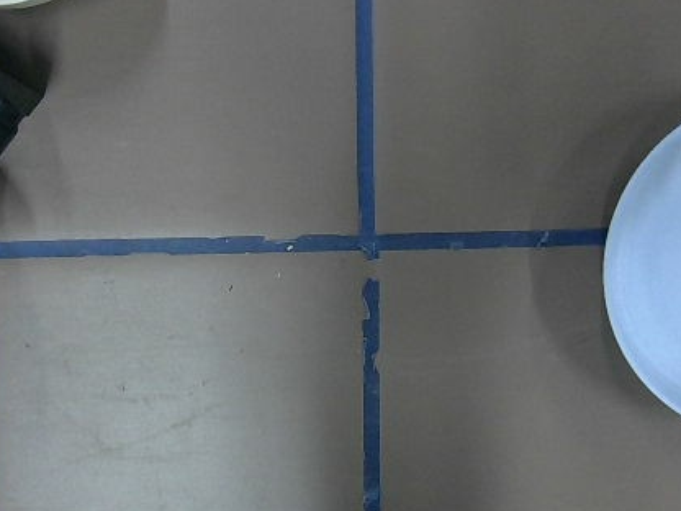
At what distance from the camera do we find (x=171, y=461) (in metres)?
0.458

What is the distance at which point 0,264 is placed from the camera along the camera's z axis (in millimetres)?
448

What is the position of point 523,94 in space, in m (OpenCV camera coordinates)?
(0.108, -0.096, 0.473)

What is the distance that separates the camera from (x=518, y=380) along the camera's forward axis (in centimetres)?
47.5

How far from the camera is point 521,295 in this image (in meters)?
0.474

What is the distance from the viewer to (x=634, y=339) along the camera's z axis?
466mm

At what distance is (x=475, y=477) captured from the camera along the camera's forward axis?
474 mm

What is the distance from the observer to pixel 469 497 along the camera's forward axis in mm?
474

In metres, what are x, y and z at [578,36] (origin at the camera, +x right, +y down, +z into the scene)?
(0.140, -0.129, 0.475)

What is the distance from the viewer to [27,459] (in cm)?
45.0

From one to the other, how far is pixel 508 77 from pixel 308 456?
259 mm

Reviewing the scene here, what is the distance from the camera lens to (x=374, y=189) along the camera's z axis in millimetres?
466

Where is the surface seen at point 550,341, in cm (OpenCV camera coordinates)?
(12.9, 5.3, 47.6)

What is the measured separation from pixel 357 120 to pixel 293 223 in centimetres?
7.2

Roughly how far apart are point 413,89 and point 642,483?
283 millimetres

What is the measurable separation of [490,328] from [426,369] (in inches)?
1.82

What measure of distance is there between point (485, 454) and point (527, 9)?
270 millimetres

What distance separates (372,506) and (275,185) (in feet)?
0.682
